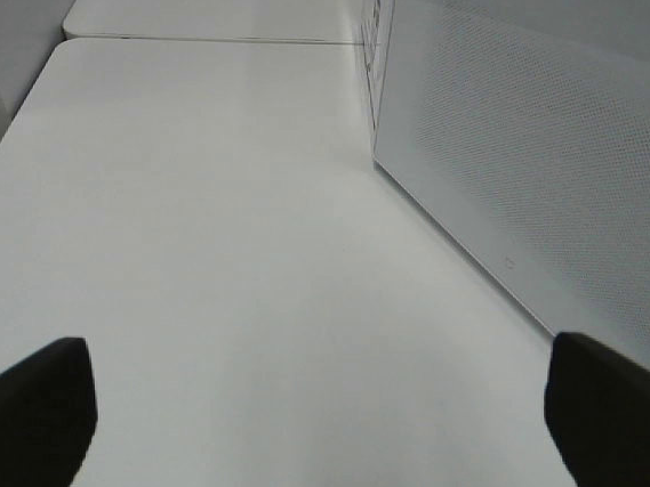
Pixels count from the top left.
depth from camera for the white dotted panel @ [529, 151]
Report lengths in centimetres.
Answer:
32.6
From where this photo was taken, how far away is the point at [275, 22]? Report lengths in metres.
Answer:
0.626
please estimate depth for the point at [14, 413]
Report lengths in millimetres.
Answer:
92
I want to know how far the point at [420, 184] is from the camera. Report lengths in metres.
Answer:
0.439
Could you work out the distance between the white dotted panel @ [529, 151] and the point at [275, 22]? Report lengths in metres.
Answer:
0.397
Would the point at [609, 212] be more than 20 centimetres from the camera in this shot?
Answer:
Yes.
